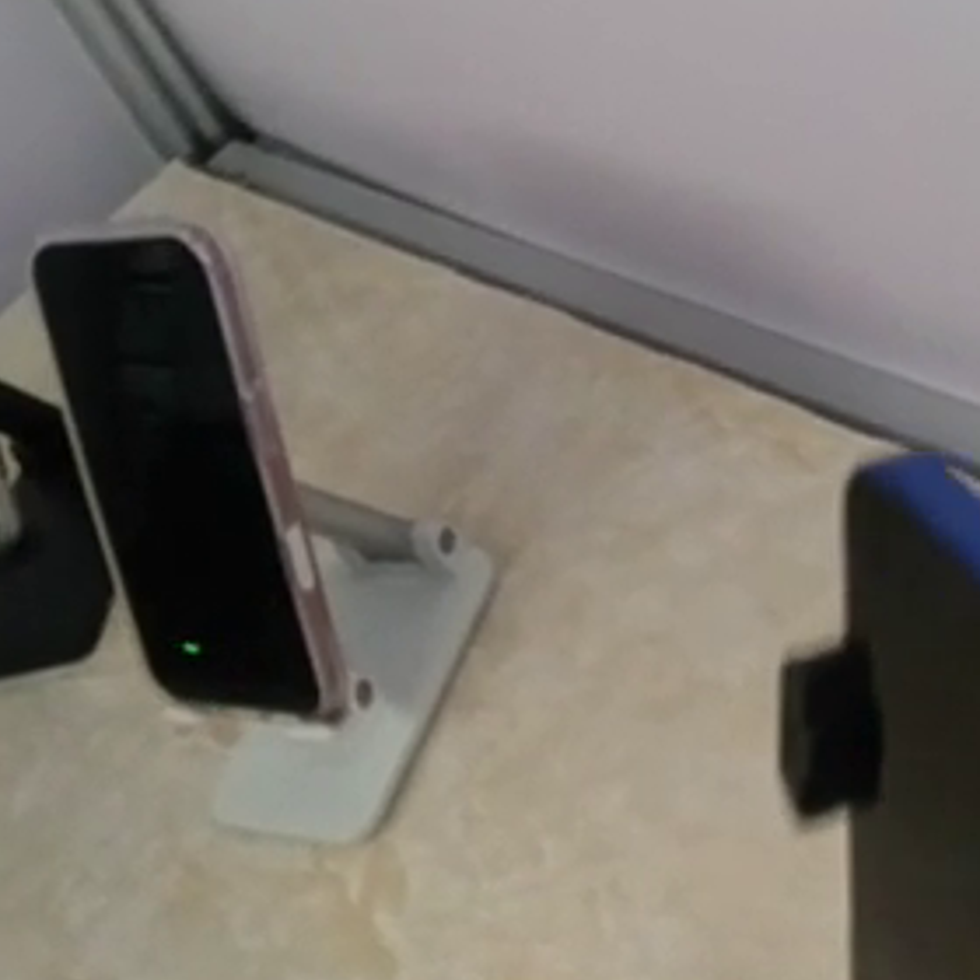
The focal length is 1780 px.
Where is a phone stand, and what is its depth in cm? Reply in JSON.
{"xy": [407, 586], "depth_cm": 58.7}
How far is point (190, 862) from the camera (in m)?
0.54
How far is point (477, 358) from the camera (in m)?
0.67
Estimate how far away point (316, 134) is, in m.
0.83
